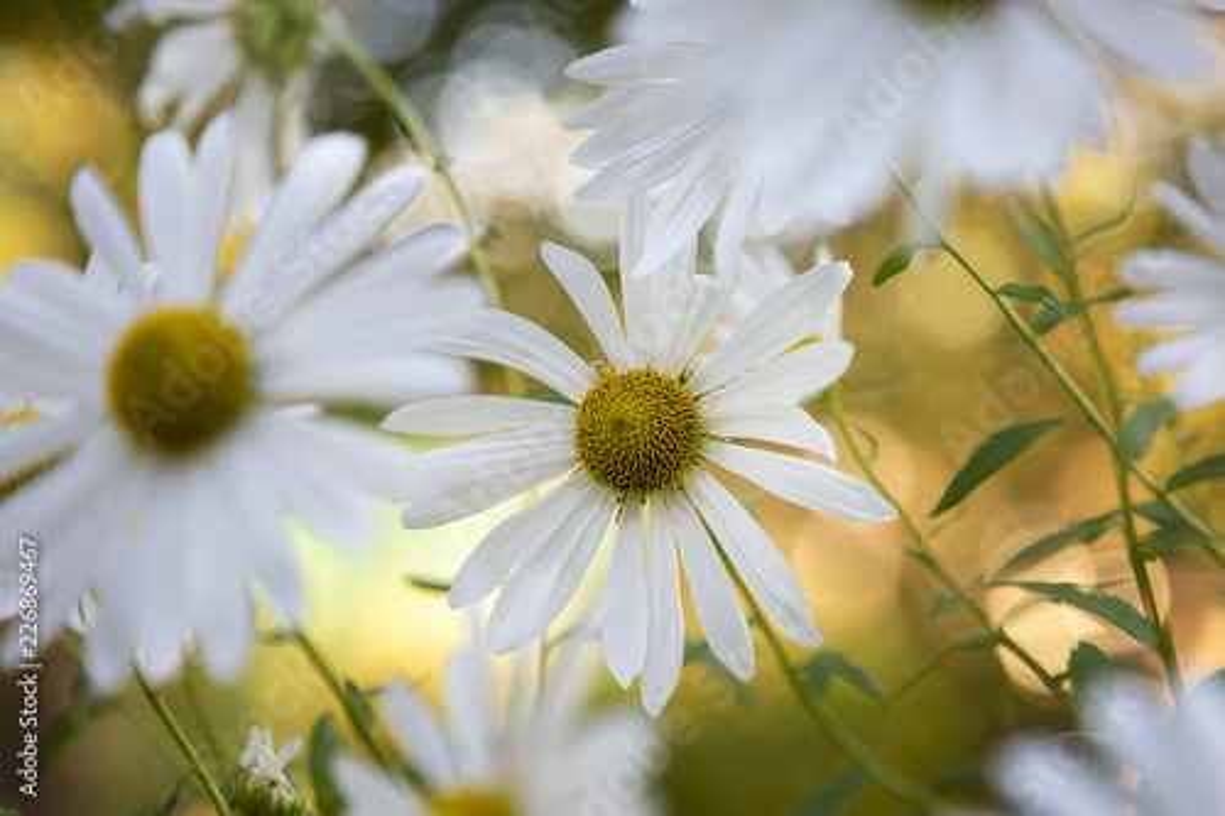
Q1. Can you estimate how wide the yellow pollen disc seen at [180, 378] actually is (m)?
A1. 0.017 m

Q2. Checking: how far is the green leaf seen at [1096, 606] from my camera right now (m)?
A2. 0.227 m

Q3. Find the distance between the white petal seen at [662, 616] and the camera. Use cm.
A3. 23.5 cm

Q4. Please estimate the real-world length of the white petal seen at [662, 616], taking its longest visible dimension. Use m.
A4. 0.030 m

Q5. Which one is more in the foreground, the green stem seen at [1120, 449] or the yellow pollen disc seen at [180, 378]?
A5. The yellow pollen disc

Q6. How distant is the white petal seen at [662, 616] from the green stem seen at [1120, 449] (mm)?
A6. 68 mm

